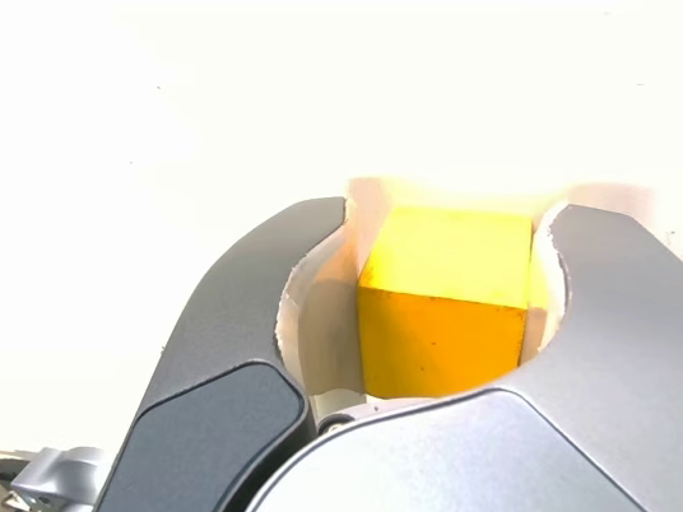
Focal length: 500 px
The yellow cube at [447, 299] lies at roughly 109 millimetres from the camera.
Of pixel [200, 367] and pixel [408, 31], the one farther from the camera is pixel [408, 31].
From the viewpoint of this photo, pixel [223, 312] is 85 millimetres away.
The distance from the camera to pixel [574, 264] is 82 millimetres.
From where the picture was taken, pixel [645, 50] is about 106 millimetres away.
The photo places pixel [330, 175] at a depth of 151 millimetres.
